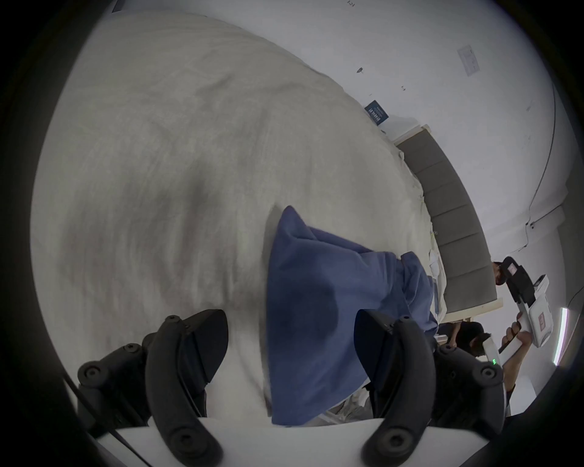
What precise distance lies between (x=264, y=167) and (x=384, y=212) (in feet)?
0.959

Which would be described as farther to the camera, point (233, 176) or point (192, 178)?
point (233, 176)

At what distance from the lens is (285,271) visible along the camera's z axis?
0.441 ft

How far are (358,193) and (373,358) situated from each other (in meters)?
0.254

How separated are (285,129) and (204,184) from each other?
5.54 inches

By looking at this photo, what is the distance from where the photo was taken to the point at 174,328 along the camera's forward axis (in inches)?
2.26

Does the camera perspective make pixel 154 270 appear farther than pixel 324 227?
No

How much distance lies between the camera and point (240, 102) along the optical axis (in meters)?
0.159

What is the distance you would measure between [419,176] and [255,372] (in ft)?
3.816

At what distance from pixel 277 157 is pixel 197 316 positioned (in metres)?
0.160

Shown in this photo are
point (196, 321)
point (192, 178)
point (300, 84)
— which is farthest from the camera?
point (300, 84)

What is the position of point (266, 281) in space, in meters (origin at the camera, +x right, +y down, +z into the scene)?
(-0.019, 0.035, 0.122)

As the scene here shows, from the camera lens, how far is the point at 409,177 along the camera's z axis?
30.97 inches

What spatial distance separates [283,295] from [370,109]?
1.263 meters

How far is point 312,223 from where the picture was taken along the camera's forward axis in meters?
0.175

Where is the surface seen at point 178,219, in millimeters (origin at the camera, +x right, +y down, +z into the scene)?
(-72, -9, 94)

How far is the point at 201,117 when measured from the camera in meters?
0.122

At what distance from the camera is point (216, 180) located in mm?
119

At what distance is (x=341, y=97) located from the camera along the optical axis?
0.533 meters

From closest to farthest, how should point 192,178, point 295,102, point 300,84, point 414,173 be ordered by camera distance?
1. point 192,178
2. point 295,102
3. point 300,84
4. point 414,173

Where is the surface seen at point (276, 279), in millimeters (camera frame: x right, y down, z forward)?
(-12, 35, 129)

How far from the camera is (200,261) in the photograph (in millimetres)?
96

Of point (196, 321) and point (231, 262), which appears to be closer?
point (196, 321)
